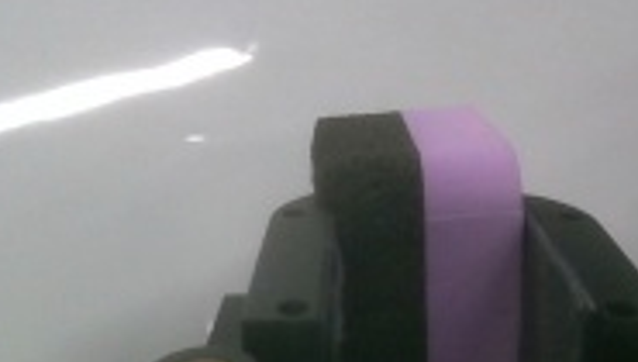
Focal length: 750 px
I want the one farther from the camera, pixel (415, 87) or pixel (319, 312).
pixel (415, 87)

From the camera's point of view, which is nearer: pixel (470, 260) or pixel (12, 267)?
pixel (470, 260)

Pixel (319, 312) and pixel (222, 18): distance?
15.9 cm

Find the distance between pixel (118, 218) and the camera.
19.3 cm

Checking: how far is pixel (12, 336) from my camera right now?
17.6 cm

